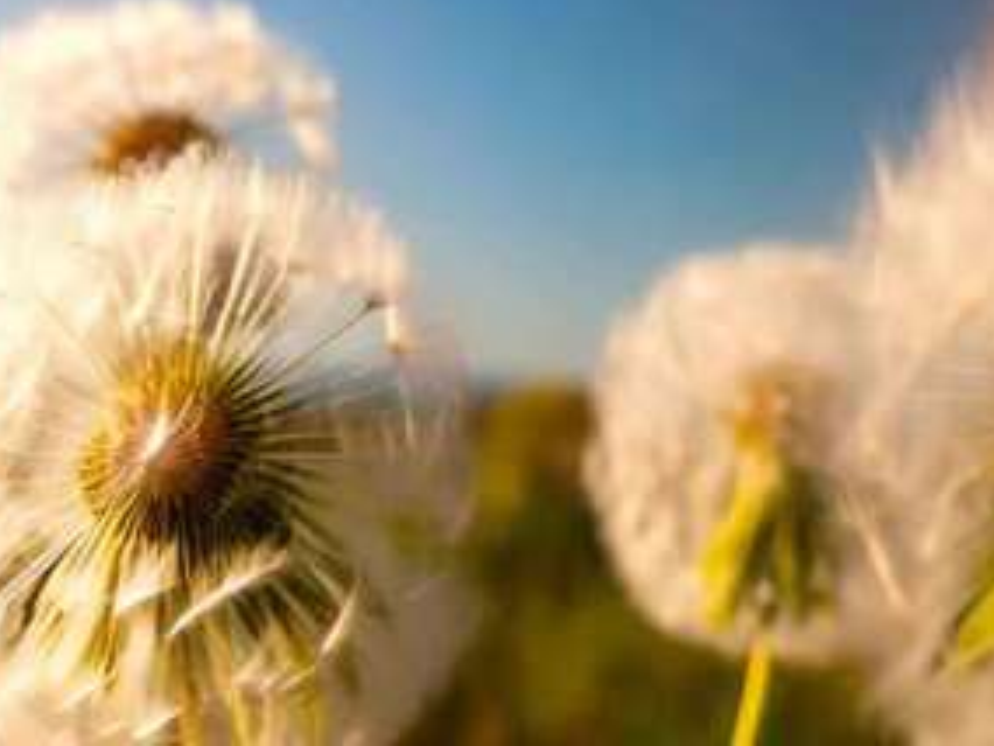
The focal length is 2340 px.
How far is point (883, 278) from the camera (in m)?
0.195
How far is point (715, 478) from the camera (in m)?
0.266
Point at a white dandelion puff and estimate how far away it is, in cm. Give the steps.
Location: (740, 457)
Edges: (715, 257), (764, 646)
Apparent size = √((764 − 715)² + (646 − 257)²) = 392 px
True size ≈ 4.4 cm
Depth = focal length × true size / apparent size = 2340 × 4.4 / 392 = 26.3 cm
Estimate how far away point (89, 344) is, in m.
0.208
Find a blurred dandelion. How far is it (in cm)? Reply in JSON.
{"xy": [127, 99], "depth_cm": 27.7}
